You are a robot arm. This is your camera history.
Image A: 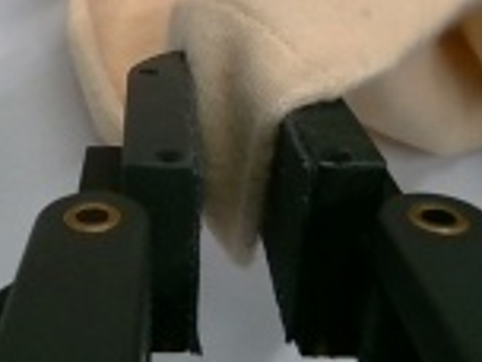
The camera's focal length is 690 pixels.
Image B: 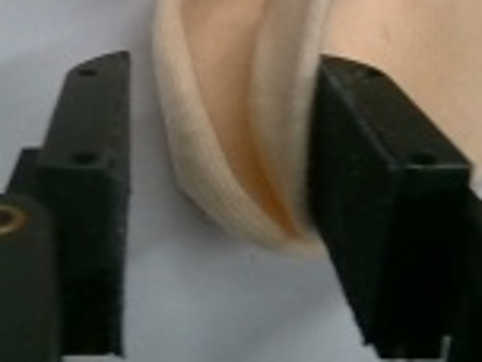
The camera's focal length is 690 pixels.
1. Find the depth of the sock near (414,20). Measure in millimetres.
about 150 millimetres
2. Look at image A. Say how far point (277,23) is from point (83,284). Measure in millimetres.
about 54 millimetres
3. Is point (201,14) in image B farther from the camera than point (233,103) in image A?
yep
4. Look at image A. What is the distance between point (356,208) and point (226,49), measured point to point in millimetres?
about 34 millimetres
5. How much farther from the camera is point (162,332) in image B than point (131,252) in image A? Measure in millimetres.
44 millimetres
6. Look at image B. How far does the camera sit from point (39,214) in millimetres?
about 69 millimetres
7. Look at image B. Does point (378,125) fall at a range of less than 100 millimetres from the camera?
yep
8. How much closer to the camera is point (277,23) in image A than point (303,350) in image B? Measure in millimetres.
22 millimetres
